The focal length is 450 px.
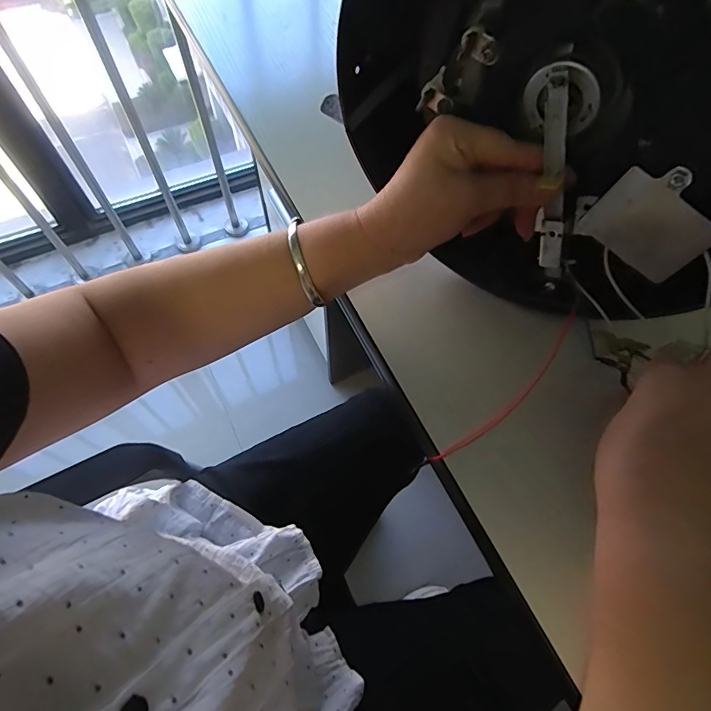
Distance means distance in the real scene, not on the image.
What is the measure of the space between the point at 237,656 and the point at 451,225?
0.255 meters

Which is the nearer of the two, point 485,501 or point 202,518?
point 485,501

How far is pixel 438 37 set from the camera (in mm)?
260

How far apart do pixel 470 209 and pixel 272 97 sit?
1037 millimetres

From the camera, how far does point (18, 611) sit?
17.0cm

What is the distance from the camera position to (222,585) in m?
0.248

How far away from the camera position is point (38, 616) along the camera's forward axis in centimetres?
17.5

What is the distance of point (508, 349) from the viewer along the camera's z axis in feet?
1.095

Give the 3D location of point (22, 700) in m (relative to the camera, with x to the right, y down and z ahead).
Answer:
(-0.126, 0.131, 0.171)

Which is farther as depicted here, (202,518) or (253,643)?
(202,518)

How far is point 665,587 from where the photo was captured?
0.208m

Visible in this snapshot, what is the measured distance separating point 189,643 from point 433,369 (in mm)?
222

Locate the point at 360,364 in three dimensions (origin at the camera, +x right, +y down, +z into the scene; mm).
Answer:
(13, 23, 1102)

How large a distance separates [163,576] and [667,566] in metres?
0.239

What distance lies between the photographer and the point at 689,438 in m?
0.209

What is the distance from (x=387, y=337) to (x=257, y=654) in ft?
0.699

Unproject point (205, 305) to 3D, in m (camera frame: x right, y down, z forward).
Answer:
(-0.098, -0.033, 0.295)

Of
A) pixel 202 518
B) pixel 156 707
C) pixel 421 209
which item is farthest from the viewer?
pixel 202 518

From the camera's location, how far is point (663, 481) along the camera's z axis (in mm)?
211

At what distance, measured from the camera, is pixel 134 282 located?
291mm

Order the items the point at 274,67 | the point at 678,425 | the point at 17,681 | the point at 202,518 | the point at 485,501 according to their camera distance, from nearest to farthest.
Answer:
the point at 17,681, the point at 678,425, the point at 485,501, the point at 202,518, the point at 274,67

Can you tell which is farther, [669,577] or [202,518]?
[202,518]

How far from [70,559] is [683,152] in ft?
1.155
